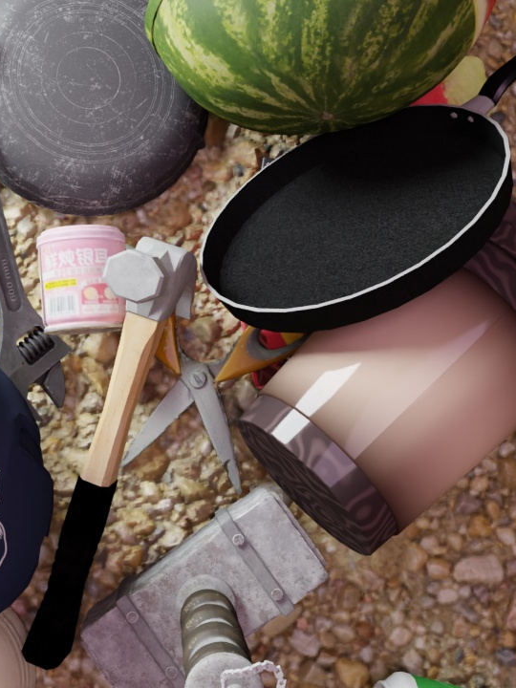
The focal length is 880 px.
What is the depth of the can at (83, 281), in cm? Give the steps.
Edges: (81, 225), (81, 332)
Physical size ≈ 8.2 cm
Size in pixels = 332 - 225 = 107 px
Depth = focal length · physical size / size in pixels = 880 · 8.2 / 107 = 67.4 cm
